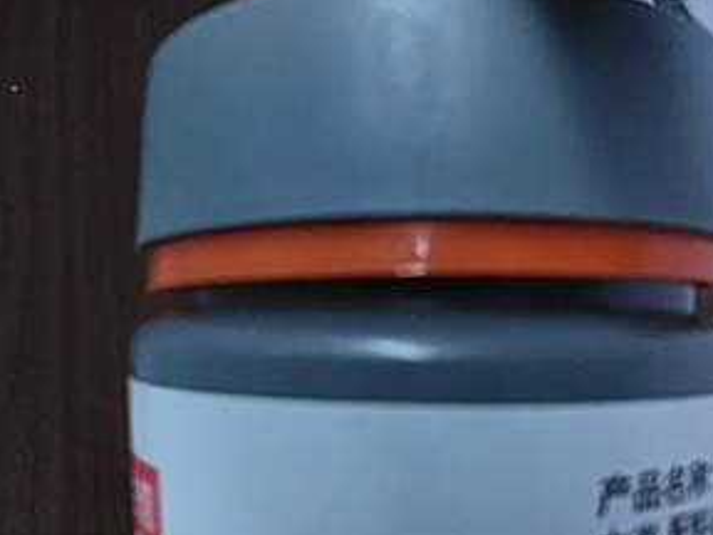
(1) Which is the closer of the two, pixel (342, 516) or pixel (6, 298)?
Solution: pixel (342, 516)
(2) At what distance from the camera does pixel (704, 78) appear? Measure in meters.
Solution: 0.052
(3) Need depth of pixel (422, 315) from the camera. Measure in meters.
Solution: 0.049
